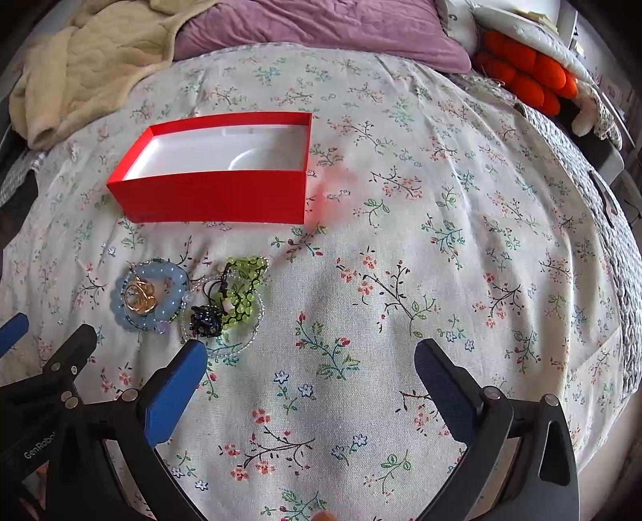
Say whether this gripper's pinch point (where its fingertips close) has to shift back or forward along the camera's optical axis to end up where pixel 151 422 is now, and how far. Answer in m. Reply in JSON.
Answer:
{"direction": "back", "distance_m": 0.077}

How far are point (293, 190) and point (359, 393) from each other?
0.144 metres

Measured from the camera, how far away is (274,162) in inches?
7.56

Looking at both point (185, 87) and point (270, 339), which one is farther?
point (185, 87)

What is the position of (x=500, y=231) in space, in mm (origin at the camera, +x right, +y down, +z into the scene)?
(192, -41, 199)

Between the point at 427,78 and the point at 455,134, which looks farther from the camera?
the point at 427,78

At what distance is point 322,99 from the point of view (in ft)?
0.957

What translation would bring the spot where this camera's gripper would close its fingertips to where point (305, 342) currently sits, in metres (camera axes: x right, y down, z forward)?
(-0.007, 0.011, 0.030)

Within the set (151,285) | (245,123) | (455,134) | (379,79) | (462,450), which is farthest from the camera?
(379,79)

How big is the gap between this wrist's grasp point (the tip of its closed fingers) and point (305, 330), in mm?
34

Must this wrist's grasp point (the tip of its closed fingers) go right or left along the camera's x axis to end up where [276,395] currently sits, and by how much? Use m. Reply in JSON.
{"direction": "left", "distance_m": 0.025}

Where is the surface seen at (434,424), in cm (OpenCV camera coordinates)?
(7.9, 10.1, 12.5)

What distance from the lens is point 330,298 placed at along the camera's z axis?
0.169 meters

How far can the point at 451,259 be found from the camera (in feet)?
0.609

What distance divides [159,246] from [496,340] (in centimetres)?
29.4

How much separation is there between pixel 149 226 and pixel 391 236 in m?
0.221

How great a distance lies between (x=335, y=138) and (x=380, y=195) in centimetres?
9.7

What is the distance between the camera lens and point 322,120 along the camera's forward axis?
0.266 m

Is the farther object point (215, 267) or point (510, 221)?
point (510, 221)

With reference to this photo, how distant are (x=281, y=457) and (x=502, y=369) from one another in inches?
6.91

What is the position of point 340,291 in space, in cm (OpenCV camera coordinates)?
(1.8, 1.4, 17.1)

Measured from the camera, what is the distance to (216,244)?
0.184 metres

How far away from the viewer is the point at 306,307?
16.9 centimetres

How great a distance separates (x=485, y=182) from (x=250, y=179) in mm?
270

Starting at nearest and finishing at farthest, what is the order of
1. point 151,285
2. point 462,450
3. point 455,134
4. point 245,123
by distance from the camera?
1. point 462,450
2. point 151,285
3. point 245,123
4. point 455,134

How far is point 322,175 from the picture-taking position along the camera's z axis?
0.755 feet

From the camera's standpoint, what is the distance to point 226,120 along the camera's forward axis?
19.7 cm
